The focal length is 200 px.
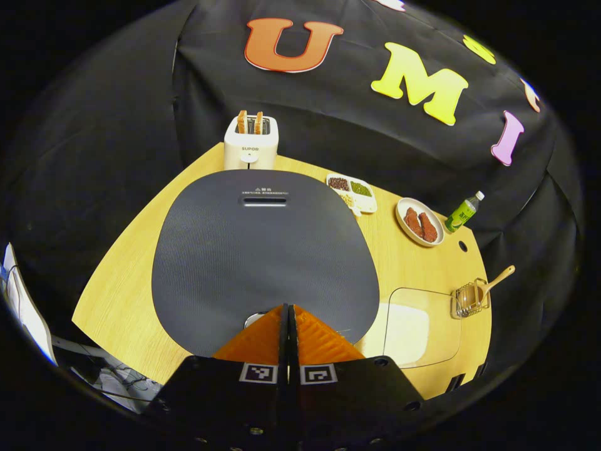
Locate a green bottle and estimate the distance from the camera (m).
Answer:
[462,214], 0.476 m

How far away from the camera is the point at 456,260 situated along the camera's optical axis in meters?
0.460

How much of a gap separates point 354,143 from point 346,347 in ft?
2.214

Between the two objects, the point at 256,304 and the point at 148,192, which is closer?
the point at 256,304

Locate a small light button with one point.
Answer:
[253, 319]

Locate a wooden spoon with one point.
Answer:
(502, 276)

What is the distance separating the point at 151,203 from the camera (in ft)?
1.163

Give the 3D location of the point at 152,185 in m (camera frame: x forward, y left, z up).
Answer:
(0.653, 0.618, 0.193)

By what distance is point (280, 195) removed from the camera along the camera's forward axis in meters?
0.211

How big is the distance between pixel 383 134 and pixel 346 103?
171 millimetres

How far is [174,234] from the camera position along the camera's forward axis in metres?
0.155

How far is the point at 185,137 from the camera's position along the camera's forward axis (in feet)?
2.131

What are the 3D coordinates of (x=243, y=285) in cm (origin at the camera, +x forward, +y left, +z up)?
(14.6, 4.5, -5.4)

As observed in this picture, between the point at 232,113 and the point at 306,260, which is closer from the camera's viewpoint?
the point at 306,260

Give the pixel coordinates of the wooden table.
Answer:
[121, 294]

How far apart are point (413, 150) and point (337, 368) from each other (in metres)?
0.751

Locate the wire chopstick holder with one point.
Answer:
[466,300]

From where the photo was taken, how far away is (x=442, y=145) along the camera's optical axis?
1.748 feet

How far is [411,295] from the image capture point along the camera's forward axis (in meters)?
0.347

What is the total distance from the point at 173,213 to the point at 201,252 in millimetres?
58

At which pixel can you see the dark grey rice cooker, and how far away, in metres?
(264,250), 0.169 metres

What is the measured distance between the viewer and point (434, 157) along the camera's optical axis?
57.5 cm

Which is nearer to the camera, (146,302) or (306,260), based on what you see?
(306,260)
